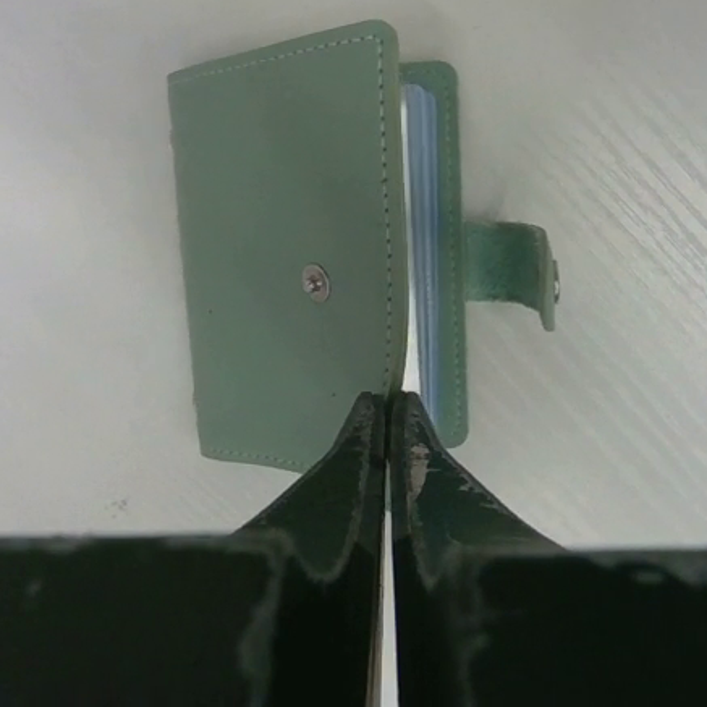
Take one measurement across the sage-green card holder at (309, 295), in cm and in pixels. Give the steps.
Real size ≈ 8.7 cm
Opposite edges: (183, 266), (510, 223)
Apparent size = sqrt((510 - 183)^2 + (266 - 223)^2) = 330 px
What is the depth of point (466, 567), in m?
0.034
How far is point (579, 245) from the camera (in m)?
0.187
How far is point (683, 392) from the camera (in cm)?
19.0
